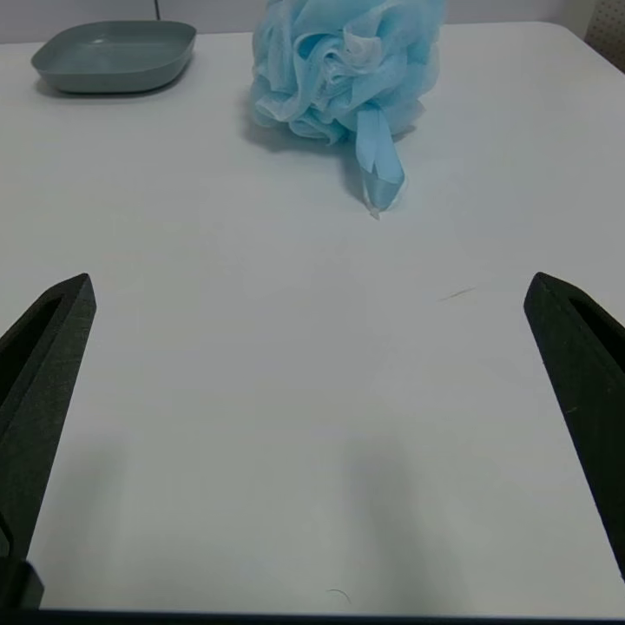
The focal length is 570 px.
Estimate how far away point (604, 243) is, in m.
0.298
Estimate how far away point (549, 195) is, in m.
0.334
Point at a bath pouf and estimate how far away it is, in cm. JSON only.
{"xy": [345, 65], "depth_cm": 32.9}
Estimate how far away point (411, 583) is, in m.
0.177
